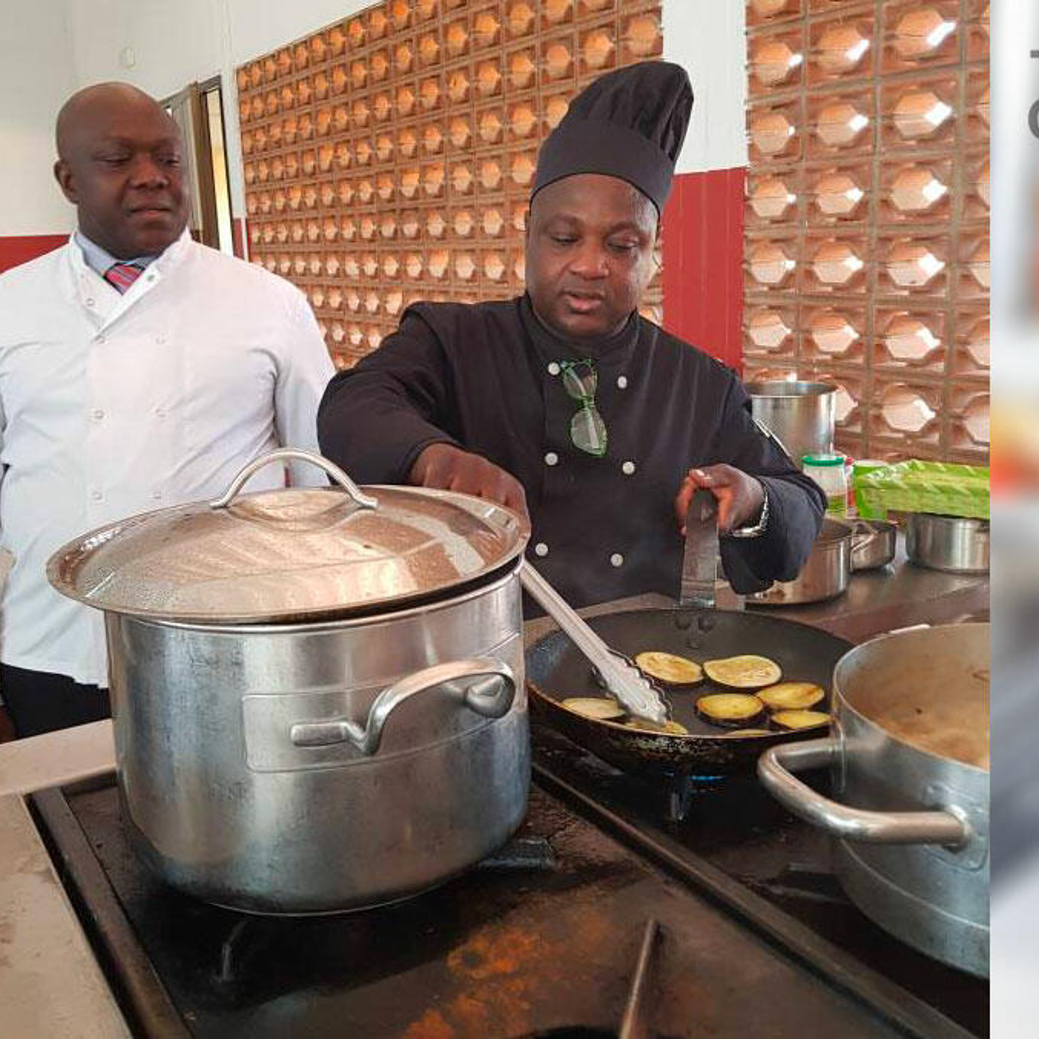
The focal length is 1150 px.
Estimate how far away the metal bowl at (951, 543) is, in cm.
204.9
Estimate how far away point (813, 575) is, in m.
1.909
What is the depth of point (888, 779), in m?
0.757
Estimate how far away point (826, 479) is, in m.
2.234
